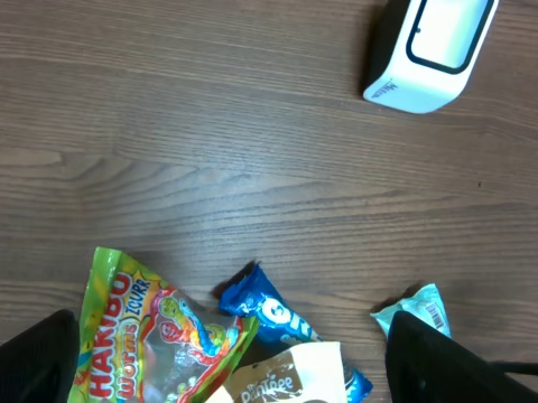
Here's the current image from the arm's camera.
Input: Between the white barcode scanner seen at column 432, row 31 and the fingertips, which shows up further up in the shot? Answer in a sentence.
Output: In the shot, the white barcode scanner seen at column 432, row 31 appears further up.
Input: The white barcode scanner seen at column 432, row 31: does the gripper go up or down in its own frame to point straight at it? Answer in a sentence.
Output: In the gripper's frame, pointing straight at the white barcode scanner seen at column 432, row 31 requires the gripper to move up.
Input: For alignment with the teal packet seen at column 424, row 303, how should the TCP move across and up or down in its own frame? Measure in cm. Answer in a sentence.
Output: In the tool frame, pointing the fingers straight at the teal packet seen at column 424, row 303 calls for a shift of 22.3 centimeters to the right and 21.2 centimeters down.
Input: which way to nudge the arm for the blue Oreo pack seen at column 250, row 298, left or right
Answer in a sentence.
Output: In this image, the blue Oreo pack seen at column 250, row 298 sits on the gripper's right.
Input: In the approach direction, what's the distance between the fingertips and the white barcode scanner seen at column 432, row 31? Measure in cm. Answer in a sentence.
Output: The forward distance from the fingertips along the tool axis to the white barcode scanner seen at column 432, row 31 is 31.6 centimeters.
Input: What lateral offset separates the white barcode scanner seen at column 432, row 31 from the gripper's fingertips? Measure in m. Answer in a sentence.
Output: The left-right offset of the white barcode scanner seen at column 432, row 31 with respect to the end effector is 0.197 meters to the right.
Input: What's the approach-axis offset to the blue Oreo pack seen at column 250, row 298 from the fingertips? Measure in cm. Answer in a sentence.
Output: Along the tool axis, the blue Oreo pack seen at column 250, row 298 sits beyond the tool tip by 20.2 centimeters.
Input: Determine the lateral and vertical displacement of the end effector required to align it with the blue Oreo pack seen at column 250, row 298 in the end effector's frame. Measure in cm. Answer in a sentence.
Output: In the gripper frame, pointing the fingers straight at the blue Oreo pack seen at column 250, row 298 calls for a shift of 2.1 centimeters to the right and 16.3 centimeters down.
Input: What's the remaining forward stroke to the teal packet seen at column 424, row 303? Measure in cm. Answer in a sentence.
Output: Along the tool axis, the teal packet seen at column 424, row 303 sits beyond the tool tip by 24.8 centimeters.
